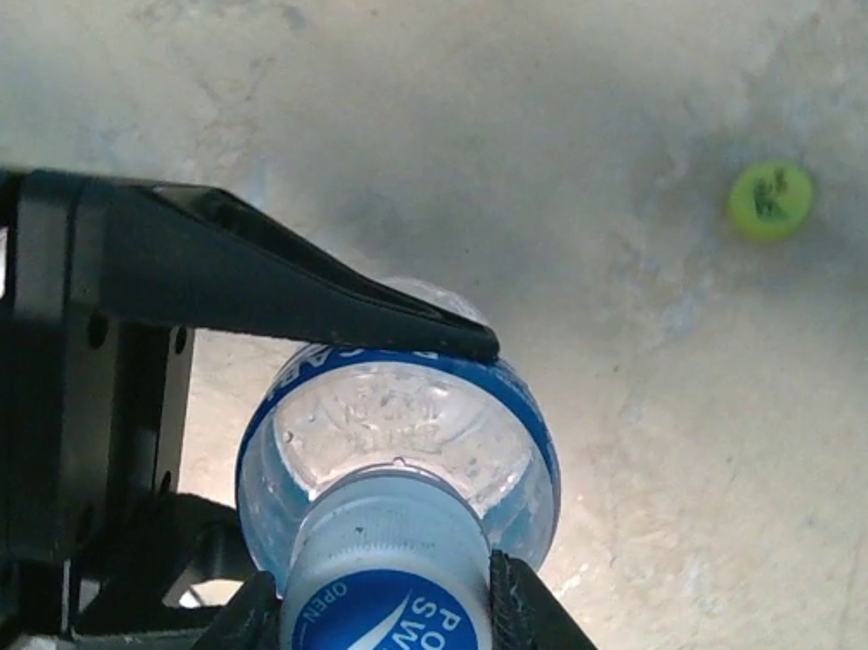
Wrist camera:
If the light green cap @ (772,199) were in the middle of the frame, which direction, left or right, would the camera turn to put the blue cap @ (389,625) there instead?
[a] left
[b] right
[a]
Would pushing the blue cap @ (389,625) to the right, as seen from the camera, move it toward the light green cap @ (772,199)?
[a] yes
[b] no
[a]
